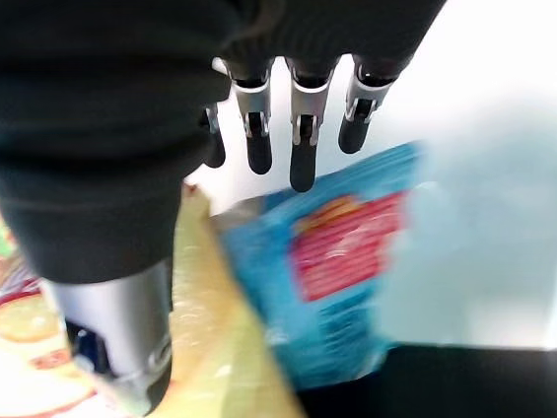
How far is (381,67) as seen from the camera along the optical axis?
11.1 cm

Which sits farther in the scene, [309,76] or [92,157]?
[309,76]

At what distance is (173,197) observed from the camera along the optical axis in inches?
2.56

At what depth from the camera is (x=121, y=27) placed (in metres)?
0.042

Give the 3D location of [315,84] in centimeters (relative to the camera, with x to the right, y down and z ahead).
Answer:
(1.5, -4.9, 12.9)

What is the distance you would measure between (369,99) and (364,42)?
0.207ft

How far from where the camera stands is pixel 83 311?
65mm

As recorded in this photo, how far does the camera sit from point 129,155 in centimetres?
5.4

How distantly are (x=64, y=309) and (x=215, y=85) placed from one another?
5.8 cm

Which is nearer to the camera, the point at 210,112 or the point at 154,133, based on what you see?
the point at 154,133

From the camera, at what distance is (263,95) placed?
5.38 inches

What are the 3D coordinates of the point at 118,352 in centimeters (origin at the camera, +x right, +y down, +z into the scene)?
(-3.9, 3.5, 7.1)

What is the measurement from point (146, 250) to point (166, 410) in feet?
0.414

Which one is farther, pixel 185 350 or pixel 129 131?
pixel 185 350

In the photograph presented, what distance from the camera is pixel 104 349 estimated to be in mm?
70

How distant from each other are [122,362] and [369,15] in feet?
0.315

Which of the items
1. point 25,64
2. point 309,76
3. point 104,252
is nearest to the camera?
point 25,64

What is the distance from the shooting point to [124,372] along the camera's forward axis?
0.074 meters

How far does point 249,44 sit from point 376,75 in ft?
0.210

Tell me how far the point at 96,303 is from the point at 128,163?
3.4cm

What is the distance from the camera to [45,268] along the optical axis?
0.059 m

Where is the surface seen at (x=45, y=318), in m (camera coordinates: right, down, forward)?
(-0.114, 0.054, 0.142)

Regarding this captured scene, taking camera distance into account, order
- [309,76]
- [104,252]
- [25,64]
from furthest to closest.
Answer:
[309,76] → [104,252] → [25,64]
